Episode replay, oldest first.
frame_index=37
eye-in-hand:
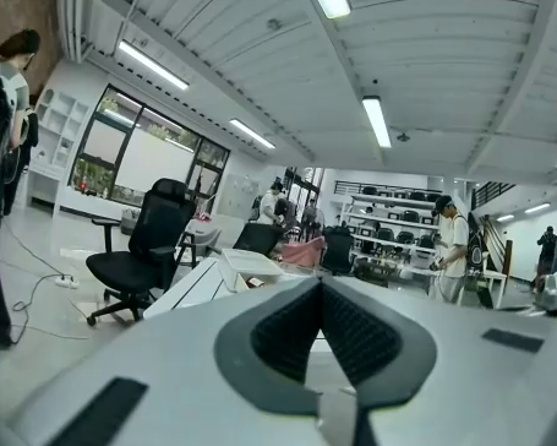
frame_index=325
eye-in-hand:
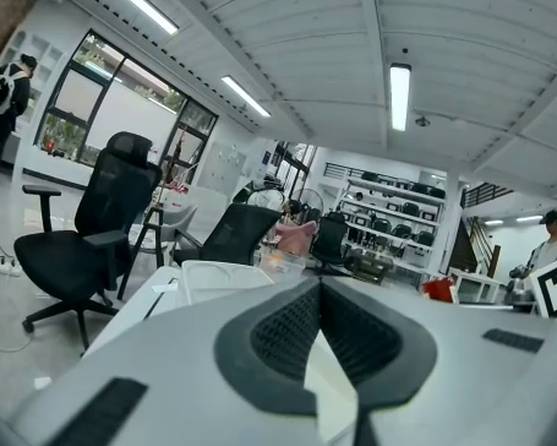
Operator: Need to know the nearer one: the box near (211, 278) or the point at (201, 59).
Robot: the box near (211, 278)
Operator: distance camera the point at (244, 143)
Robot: 14 feet
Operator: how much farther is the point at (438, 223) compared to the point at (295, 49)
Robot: 3 feet
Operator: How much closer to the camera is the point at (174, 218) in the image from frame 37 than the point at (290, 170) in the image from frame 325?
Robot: 9 feet
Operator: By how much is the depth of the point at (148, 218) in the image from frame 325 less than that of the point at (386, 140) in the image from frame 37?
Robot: 2 feet
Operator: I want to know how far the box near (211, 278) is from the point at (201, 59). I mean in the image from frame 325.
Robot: 12 feet
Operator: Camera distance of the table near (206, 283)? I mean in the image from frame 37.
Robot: 2 feet
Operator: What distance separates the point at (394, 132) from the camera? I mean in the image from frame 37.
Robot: 8 feet
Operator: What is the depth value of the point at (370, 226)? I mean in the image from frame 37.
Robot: 11 feet
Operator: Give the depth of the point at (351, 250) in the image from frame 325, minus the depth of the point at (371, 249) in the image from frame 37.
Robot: -2 feet
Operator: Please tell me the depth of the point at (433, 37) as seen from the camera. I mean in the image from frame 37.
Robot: 2 feet
